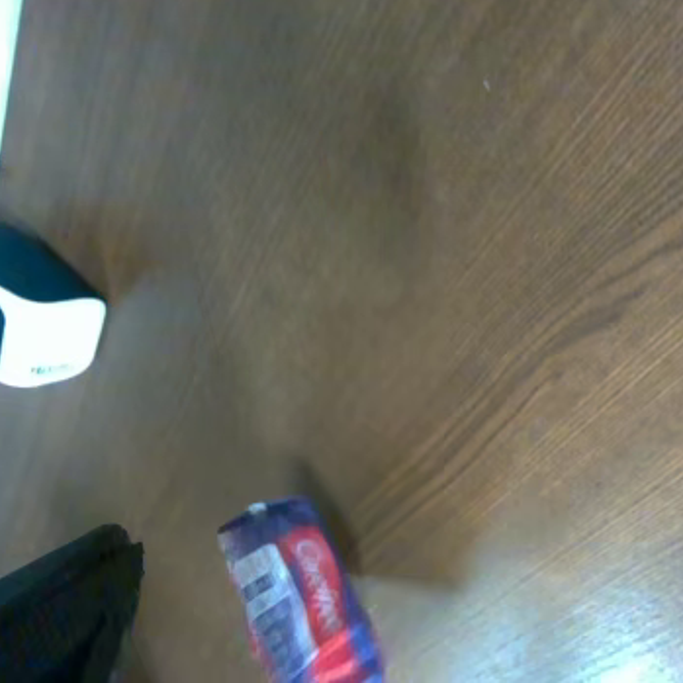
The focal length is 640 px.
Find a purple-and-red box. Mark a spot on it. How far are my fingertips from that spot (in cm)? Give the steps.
Where the fingertips would meet: pixel (437, 561), depth ≈ 9.5 cm
Purple-and-red box: pixel (316, 644), depth ≈ 34.3 cm
Forward = object depth − fingertip depth = 34.3 − 9.5 = 24.8 cm
Right of the fingertips ≈ -6.6 cm
Down from the fingertips ≈ 13.7 cm
Distance = √(forward² + right² + down²) = √(24.8² + (-6.6)² + 13.7²) = 29.1 cm
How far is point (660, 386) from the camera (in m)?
0.297
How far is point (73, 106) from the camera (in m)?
0.431
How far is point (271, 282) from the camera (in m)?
0.394
